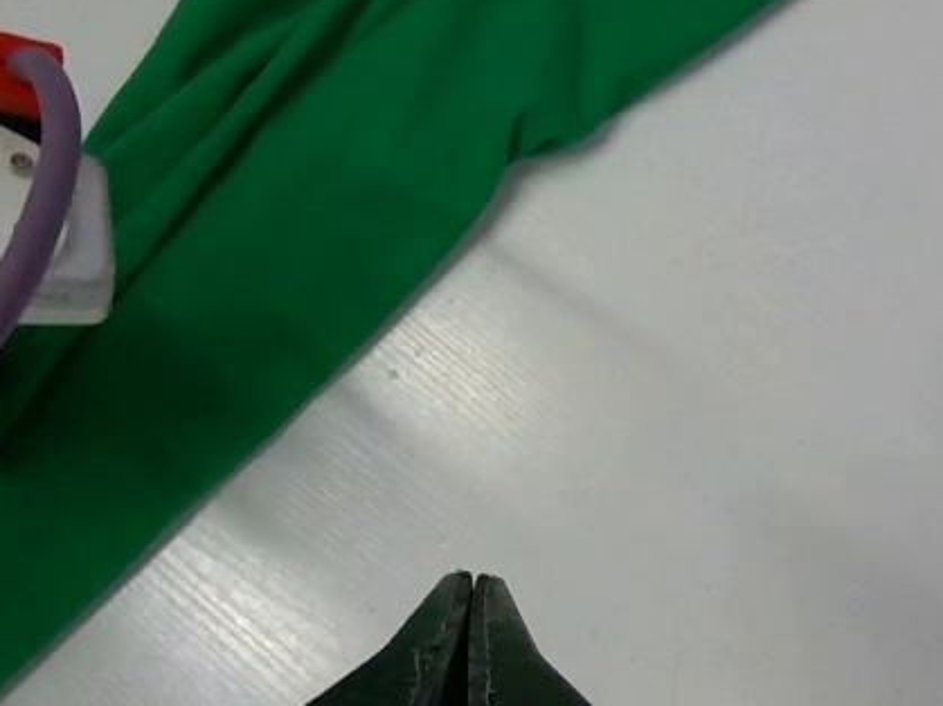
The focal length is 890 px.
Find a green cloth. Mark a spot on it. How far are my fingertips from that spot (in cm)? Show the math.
Where the fingertips would meet: pixel (472, 595), depth ≈ 14.9 cm
Green cloth: pixel (329, 109), depth ≈ 35.9 cm
Ahead = object depth - fingertip depth = 35.9 - 14.9 = 21.0 cm
Right of the fingertips ≈ -6.6 cm
Down from the fingertips ≈ -17.2 cm
Total distance = √(ahead² + right² + down²) = √(21.0² + (-6.6)² + (-17.2)²) = 27.9 cm
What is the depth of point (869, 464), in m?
0.35
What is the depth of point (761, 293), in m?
0.35
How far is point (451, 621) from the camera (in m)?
0.12
